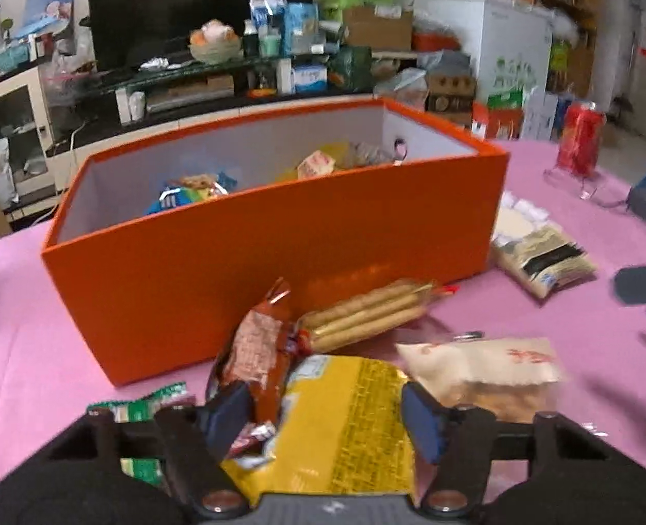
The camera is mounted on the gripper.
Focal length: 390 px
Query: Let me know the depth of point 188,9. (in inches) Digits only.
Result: 54.0
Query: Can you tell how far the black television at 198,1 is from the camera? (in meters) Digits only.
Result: 1.364
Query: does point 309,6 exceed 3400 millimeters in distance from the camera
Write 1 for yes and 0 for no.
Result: 0
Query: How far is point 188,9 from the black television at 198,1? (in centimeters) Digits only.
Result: 5.6
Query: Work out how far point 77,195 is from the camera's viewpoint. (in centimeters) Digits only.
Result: 22.9
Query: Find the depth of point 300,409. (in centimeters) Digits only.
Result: 15.3
